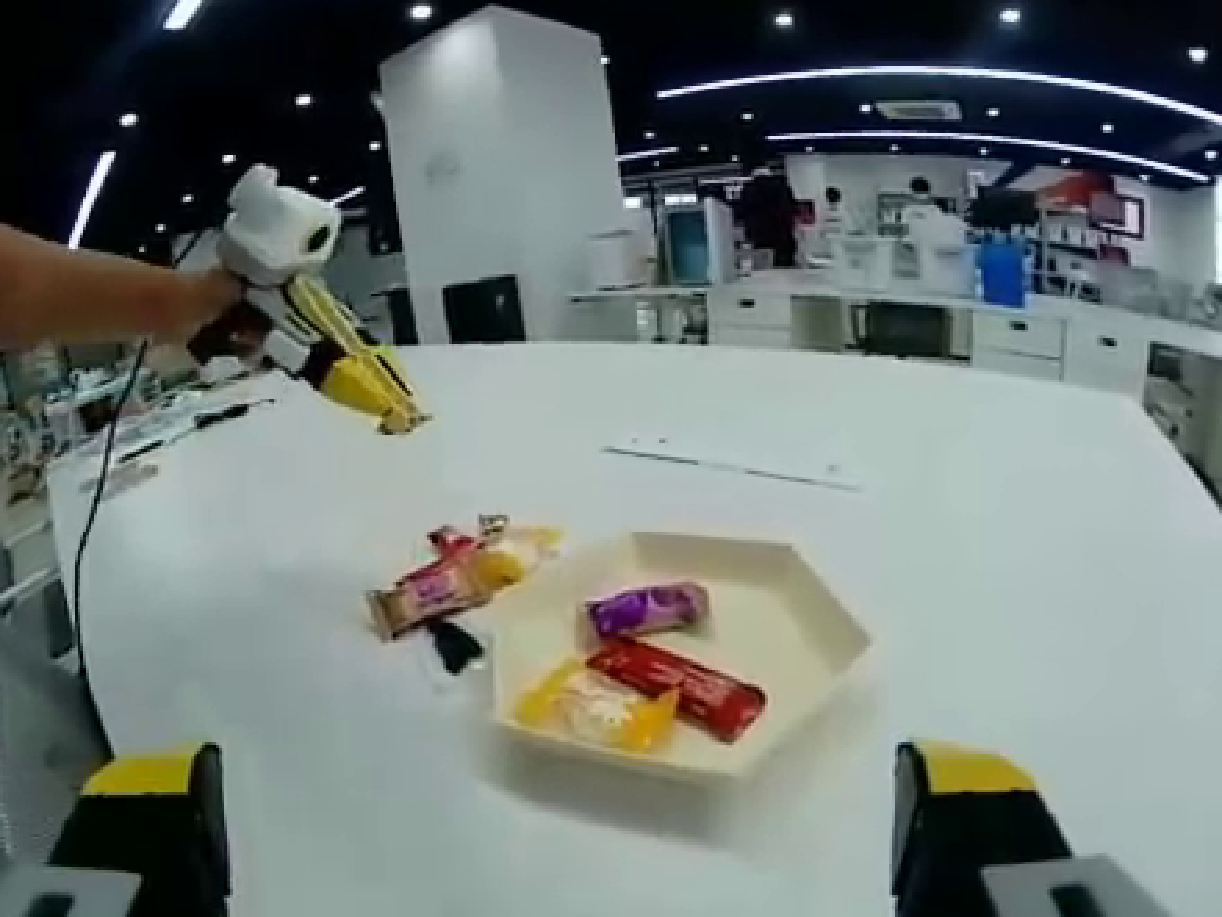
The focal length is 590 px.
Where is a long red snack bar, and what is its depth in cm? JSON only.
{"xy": [721, 702], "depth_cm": 27.2}
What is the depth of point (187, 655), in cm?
38.0
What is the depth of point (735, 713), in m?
0.268
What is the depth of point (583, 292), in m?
2.878
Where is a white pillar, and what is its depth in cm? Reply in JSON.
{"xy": [500, 114], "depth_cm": 264.9}
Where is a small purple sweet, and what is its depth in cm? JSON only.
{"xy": [647, 610], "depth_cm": 34.5}
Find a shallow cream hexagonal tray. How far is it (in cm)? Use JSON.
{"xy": [777, 633], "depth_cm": 33.3}
